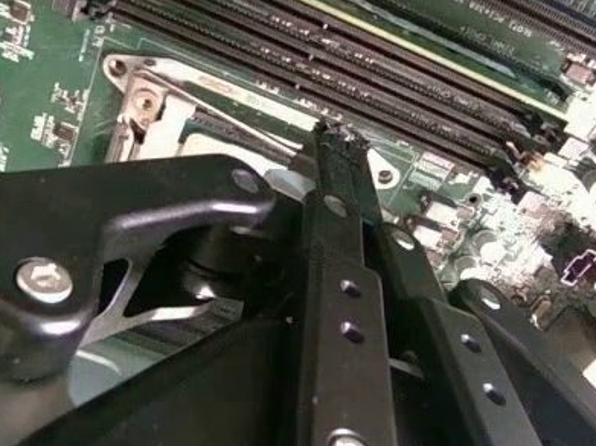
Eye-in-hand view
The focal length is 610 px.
[request] camera to the surface at (x=16, y=430) distance pls
[mm]
[reply] 64 mm
[request] How far is the surface at (x=246, y=398) from me, looking through this camera? [mm]
[reply] 75 mm
[request] Now find how far the surface at (x=302, y=73) is from the surface at (x=16, y=430). [mm]
[reply] 141 mm
